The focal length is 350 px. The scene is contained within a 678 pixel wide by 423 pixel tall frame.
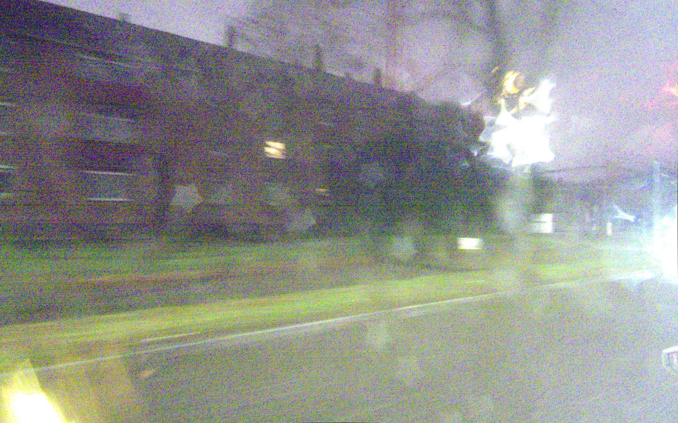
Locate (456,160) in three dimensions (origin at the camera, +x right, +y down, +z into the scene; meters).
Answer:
(5.00, -2.26, 15.15)

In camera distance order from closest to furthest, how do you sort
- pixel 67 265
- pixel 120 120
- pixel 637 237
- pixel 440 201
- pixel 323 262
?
pixel 67 265
pixel 323 262
pixel 440 201
pixel 120 120
pixel 637 237

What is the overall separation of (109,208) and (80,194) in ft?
4.59

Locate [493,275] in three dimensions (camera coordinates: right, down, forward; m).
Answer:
(3.34, 1.31, 7.64)

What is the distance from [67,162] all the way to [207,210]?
22.3 ft

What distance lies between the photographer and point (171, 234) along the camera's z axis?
17.3 meters

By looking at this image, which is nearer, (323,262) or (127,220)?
(323,262)

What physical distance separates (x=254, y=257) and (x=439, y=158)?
8947 mm

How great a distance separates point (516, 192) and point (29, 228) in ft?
67.0

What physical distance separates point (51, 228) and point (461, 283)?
748 inches

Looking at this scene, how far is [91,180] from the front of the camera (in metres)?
17.6

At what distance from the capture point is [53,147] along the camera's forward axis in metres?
16.7

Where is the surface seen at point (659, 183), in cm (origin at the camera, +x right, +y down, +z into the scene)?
(1161, -109, 1269)

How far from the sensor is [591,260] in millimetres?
10372

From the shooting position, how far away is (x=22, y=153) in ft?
52.9

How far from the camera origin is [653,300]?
6.42 m

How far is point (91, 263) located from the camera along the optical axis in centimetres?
712

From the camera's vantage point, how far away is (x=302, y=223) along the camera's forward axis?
77.3ft

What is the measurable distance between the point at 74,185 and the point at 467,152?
62.6 ft

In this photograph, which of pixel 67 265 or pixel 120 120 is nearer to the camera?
pixel 67 265

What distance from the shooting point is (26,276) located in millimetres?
6529

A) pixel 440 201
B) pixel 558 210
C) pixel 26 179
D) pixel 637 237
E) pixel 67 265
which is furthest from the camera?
pixel 558 210

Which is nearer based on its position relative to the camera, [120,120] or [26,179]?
[26,179]
